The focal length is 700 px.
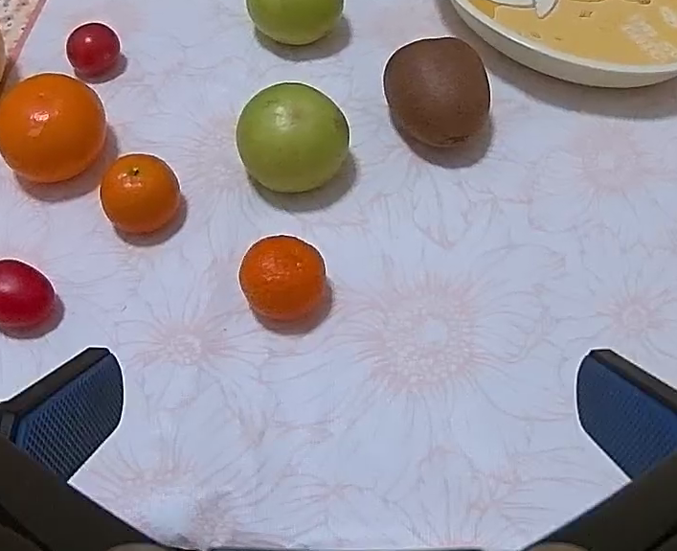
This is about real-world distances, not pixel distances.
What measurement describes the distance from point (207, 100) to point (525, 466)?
25.0cm

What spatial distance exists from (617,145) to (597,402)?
0.27m

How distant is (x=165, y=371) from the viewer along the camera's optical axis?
29.9 cm

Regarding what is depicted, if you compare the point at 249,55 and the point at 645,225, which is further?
the point at 249,55

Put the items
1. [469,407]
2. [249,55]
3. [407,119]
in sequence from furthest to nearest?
[249,55] → [407,119] → [469,407]

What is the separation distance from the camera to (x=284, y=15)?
37.4 centimetres

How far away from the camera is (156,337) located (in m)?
0.31

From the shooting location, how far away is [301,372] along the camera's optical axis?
0.984ft

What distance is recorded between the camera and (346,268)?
0.33 meters

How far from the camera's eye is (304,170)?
32.3cm

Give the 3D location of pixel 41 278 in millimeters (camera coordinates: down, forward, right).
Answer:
(4, 299, -131)

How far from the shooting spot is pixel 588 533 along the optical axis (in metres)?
0.07

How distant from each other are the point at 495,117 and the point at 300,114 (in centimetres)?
11.9

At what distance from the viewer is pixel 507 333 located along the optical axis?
30.9 centimetres

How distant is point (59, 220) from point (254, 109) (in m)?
0.11

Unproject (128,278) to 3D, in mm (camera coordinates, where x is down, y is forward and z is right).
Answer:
(3, 322, -97)

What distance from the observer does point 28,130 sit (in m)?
0.32

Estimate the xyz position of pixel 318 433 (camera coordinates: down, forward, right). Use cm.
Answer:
(6.4, 28.6, -0.8)

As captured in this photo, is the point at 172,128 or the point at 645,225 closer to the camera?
the point at 645,225

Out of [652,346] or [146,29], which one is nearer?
[652,346]

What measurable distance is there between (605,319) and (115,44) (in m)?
0.30

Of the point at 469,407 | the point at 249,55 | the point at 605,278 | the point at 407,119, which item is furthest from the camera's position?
the point at 249,55

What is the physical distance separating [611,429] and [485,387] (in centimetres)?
17.4
